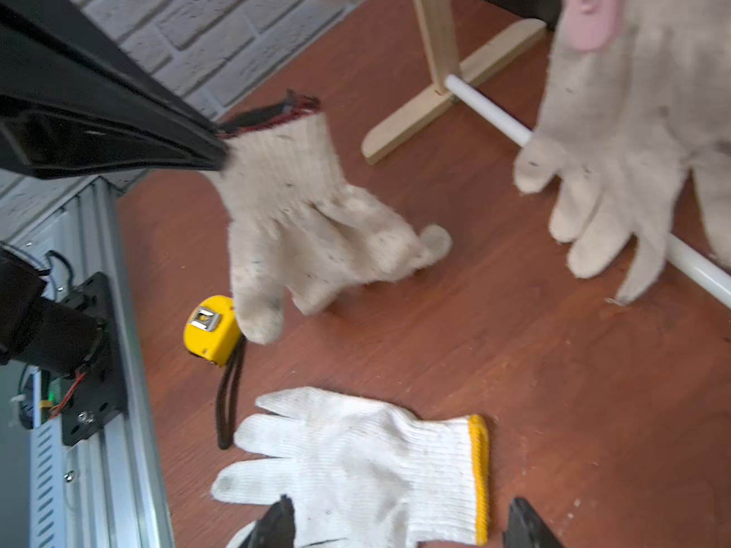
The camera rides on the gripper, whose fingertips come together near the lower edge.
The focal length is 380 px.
Does the end effector need a leftward or rightward shift to align with the dirty knit glove at (x=317, y=238)? left
Seen from my wrist camera, is the dirty knit glove at (x=317, y=238) above or below my line, and how far (millimetres)? up: 20 millimeters
The dirty knit glove at (x=317, y=238): how far in front of the fingers, along the direction the hand points (millimetres)? approx. 164 millimeters
